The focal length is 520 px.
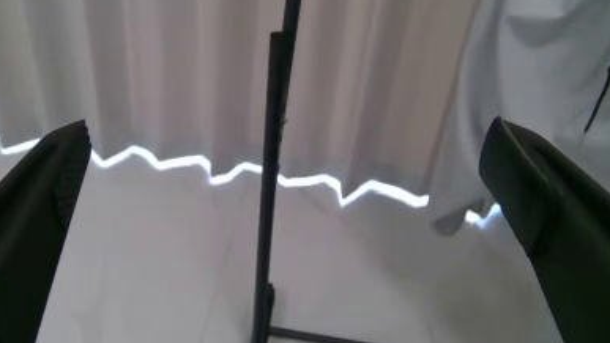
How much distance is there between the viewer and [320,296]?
132.8 centimetres

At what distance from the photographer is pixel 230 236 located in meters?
1.44

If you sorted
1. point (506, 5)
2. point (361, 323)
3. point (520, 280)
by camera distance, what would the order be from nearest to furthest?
point (506, 5)
point (361, 323)
point (520, 280)

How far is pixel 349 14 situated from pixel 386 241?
2.116 ft

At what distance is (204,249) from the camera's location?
1.39 meters

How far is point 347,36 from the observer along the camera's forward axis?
1.42 meters

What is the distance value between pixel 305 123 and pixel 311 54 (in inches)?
9.14

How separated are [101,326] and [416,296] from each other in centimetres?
78.3

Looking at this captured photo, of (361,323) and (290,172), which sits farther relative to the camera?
(290,172)

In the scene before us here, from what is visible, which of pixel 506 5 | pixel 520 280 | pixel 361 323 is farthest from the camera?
pixel 520 280

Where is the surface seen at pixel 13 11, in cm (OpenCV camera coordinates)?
(-82.9, -45.6, 135.5)

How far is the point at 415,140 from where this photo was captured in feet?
5.25

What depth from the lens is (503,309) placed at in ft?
4.49

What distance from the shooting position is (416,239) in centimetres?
153.6

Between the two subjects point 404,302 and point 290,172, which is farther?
point 290,172

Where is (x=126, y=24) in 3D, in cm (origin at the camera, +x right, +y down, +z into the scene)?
(-51.1, -42.4, 141.2)

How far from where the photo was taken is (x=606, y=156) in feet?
2.46

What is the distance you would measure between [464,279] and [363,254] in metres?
0.27

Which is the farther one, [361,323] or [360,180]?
[360,180]

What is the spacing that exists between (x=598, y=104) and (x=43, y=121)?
150.7 cm

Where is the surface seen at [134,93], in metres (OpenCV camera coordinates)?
(-0.534, -0.245, 1.555)

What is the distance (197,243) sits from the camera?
139.9 centimetres

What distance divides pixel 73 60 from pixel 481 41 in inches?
46.39
